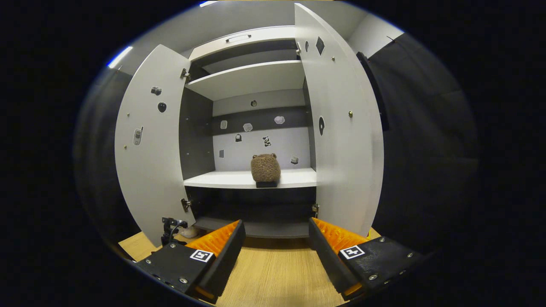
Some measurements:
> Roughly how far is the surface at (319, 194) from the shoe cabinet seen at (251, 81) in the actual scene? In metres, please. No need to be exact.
0.57
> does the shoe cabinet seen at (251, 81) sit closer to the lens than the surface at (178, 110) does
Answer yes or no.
No
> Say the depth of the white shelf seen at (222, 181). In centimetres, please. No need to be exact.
46
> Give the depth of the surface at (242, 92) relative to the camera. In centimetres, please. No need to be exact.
62
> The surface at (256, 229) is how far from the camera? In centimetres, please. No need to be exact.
43
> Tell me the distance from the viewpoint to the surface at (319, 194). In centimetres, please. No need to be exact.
33
